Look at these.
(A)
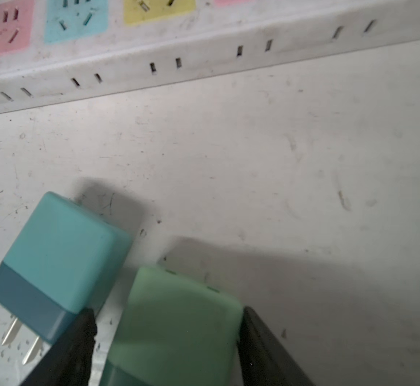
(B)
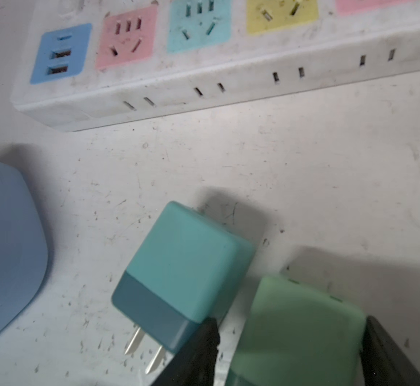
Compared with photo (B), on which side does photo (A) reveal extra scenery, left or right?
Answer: Right.
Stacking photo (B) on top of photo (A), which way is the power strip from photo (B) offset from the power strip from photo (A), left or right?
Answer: Right.
